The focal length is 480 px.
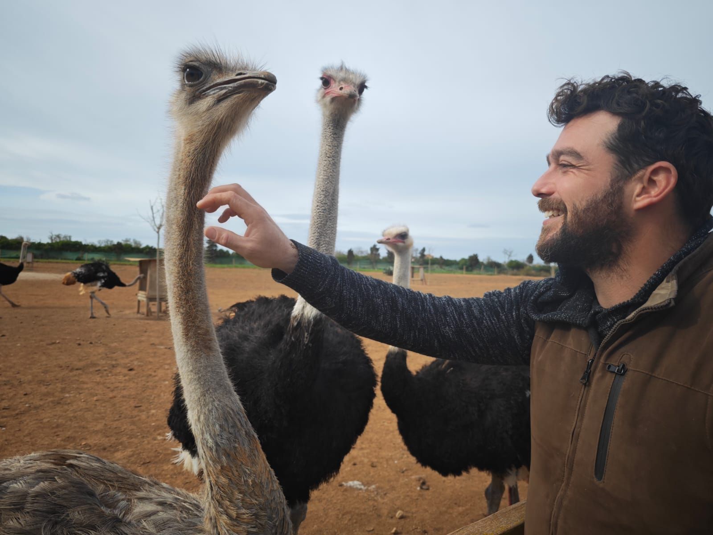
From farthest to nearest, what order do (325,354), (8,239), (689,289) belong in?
(8,239) > (325,354) > (689,289)

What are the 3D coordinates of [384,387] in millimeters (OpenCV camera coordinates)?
(189, 803, 3203)

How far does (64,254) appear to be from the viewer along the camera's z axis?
1352 inches

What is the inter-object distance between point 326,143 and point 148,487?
85.1 inches

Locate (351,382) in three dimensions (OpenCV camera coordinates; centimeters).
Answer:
(-3, 66, 274)

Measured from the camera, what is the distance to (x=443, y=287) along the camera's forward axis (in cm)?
2323

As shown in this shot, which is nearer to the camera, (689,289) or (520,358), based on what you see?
(689,289)

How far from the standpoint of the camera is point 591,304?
1386 mm

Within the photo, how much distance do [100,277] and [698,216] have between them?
37.1 feet

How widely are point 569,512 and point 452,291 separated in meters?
18.9

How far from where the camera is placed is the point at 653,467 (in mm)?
1043

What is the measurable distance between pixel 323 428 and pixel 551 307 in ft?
4.55

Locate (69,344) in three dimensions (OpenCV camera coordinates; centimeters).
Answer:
(-415, 112, 693)

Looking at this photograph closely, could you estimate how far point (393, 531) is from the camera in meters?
3.10

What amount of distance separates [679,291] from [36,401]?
526cm

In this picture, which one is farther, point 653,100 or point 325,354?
point 325,354

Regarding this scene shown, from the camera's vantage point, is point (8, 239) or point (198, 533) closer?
point (198, 533)

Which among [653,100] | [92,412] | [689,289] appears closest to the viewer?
[689,289]

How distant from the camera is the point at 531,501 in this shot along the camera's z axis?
1366 millimetres

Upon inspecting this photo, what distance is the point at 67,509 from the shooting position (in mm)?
1459

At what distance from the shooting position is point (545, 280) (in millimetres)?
1608

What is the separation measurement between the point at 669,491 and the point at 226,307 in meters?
11.4

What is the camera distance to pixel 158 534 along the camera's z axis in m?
1.44
